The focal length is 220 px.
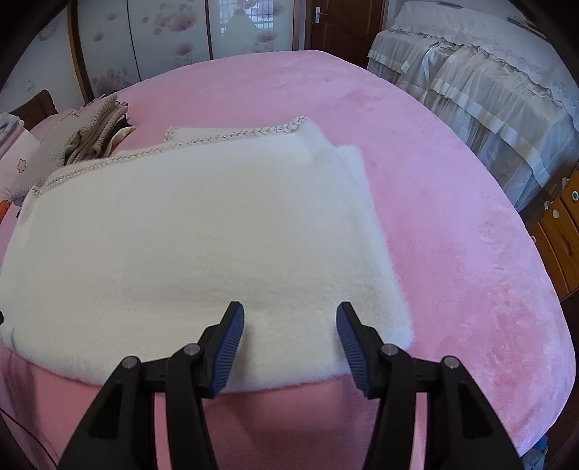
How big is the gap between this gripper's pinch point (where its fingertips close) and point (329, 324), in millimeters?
28

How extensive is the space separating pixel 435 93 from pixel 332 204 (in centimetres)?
106.2

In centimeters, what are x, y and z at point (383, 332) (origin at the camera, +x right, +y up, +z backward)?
(6.1, -5.6, -13.1)

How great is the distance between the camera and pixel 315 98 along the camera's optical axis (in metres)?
0.358

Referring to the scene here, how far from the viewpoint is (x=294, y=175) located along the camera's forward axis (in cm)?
20.7

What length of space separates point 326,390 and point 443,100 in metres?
1.141

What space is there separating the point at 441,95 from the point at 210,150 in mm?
1056

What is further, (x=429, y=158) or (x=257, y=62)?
(x=257, y=62)

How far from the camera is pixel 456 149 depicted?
11.32 inches

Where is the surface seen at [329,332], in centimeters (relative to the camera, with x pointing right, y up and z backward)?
(2.5, -5.3, -13.3)

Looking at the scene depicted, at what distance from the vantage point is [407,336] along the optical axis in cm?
13.0

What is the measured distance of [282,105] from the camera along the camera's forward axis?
33.8 centimetres

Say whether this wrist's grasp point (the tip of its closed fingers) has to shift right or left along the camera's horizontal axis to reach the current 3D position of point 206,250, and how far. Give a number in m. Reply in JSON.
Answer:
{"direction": "left", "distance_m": 0.064}

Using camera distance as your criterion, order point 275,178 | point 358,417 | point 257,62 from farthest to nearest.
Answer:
point 257,62 > point 275,178 > point 358,417

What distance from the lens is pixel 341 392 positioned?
0.370ft

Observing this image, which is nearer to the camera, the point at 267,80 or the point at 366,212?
the point at 366,212

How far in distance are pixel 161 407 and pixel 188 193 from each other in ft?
0.596

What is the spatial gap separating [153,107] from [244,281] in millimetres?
593

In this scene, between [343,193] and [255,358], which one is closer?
[255,358]

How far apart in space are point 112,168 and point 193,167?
0.131 meters

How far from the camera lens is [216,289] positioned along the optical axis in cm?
14.5

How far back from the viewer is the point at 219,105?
36.1 cm

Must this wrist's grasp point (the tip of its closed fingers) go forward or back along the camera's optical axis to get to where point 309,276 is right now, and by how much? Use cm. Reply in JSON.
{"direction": "forward", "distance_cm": 2.3}

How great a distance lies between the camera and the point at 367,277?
0.497ft

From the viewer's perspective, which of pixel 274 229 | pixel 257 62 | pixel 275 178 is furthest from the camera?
pixel 257 62

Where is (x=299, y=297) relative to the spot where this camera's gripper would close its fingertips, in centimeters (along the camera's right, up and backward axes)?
(0.5, 0.4, -1.5)

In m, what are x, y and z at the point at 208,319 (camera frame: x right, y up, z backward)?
(-0.054, -0.047, -0.134)
